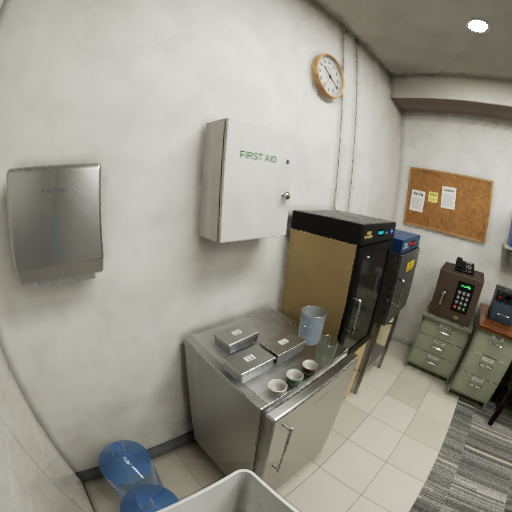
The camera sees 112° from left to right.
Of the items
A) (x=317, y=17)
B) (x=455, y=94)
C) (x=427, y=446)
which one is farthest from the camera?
(x=455, y=94)

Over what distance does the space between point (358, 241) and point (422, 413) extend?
164.3 cm

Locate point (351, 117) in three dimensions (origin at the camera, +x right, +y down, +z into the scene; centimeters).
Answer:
(66.9, -97.0, 158.3)

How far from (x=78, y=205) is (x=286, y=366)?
92.3 cm

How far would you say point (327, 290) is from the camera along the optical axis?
1.269 metres

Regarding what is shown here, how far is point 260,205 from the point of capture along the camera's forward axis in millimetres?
1039

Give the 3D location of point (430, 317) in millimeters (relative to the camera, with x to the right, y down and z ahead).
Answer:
(1532, 540, 1914)

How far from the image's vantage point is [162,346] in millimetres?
1069

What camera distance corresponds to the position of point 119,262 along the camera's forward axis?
86.0 centimetres

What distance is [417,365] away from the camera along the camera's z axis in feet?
6.725

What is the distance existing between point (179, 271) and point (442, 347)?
2271 mm

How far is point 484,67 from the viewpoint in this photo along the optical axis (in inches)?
43.61

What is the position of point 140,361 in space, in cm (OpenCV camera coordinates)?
(-50.4, 46.0, 100.8)

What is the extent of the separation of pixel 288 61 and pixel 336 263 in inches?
42.33

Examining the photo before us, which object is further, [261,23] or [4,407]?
[261,23]

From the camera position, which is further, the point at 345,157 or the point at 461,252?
the point at 461,252

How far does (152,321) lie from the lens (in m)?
1.009

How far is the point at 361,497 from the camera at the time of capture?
3.130ft

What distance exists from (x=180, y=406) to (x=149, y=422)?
198 millimetres

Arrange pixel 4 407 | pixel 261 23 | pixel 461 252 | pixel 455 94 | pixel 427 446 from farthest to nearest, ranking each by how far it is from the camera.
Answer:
pixel 461 252 → pixel 455 94 → pixel 427 446 → pixel 261 23 → pixel 4 407

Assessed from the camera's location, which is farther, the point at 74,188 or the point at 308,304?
the point at 308,304

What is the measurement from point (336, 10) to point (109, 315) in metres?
2.118

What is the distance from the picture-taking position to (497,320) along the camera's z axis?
1.463 m
